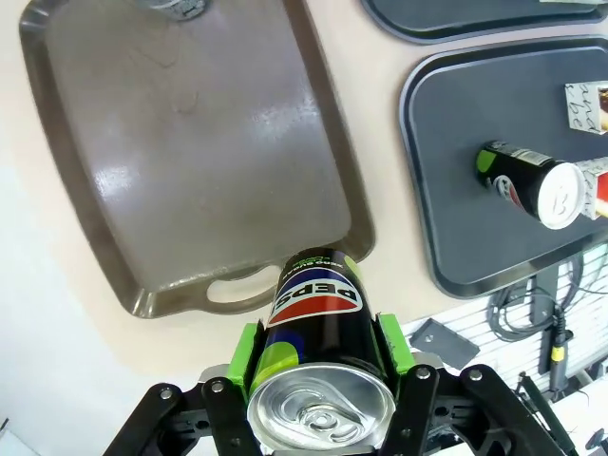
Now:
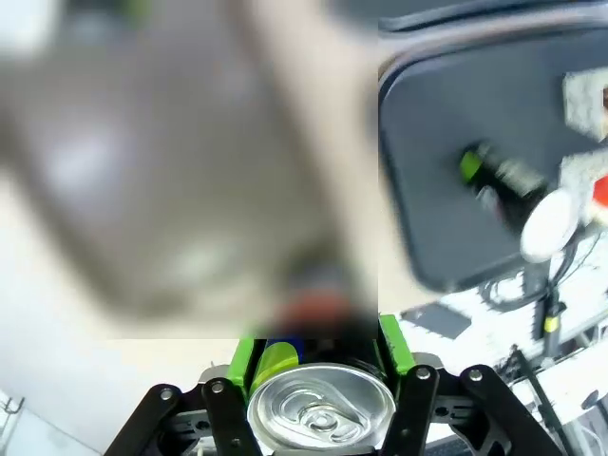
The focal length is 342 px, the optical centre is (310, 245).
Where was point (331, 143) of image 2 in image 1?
[360, 133]
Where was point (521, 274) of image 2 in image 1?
[528, 301]
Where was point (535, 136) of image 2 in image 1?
[542, 140]
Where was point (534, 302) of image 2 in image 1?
[540, 332]
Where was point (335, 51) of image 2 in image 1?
[368, 50]
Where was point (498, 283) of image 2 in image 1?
[506, 311]
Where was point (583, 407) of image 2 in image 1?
[588, 447]
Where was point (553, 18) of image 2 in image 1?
[553, 34]
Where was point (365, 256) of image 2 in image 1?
[386, 251]
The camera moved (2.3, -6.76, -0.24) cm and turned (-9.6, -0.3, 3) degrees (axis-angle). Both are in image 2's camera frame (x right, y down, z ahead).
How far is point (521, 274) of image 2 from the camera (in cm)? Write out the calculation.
Same point in image 1: (528, 301)
Lens distortion: too large to triangulate
Depth: about 58.1 cm
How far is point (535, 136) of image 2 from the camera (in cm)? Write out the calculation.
Same point in image 1: (542, 140)
Lens distortion: too large to triangulate
Depth: about 27.8 cm
